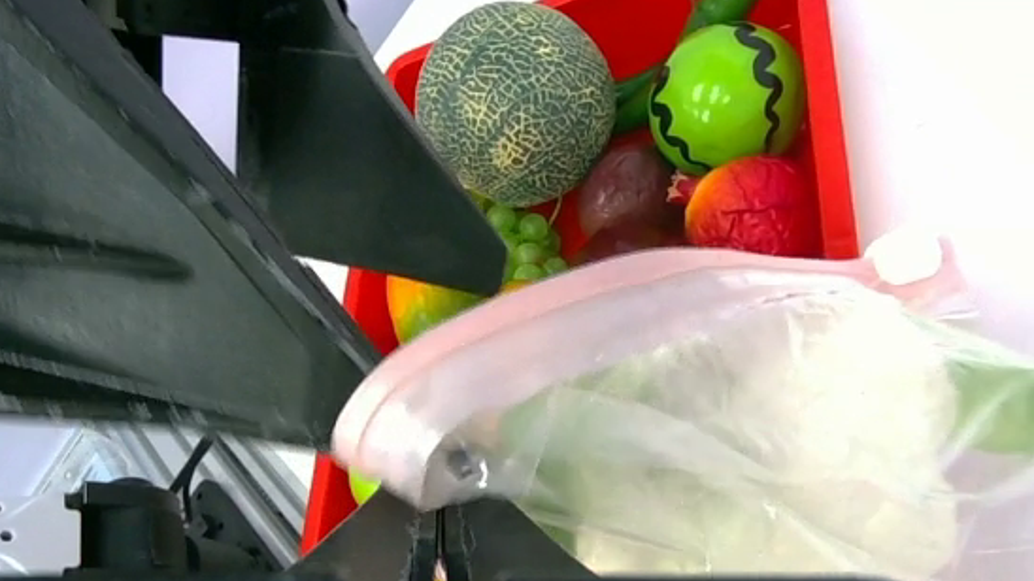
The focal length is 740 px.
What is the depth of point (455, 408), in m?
0.103
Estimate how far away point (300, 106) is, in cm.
18.9
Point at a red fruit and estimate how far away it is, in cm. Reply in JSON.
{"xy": [753, 204], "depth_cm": 35.7}
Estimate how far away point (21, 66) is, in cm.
9.5
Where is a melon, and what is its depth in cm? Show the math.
Position in the image: (514, 89)
Edges: (446, 30), (586, 170)
Apparent span = √((586 − 446)² + (170 − 30)²) = 198 px
Physical span ≈ 11.3 cm
Distance from the camera = focal length × physical span ÷ apparent span = 740 × 11.3 ÷ 198 = 42.2 cm
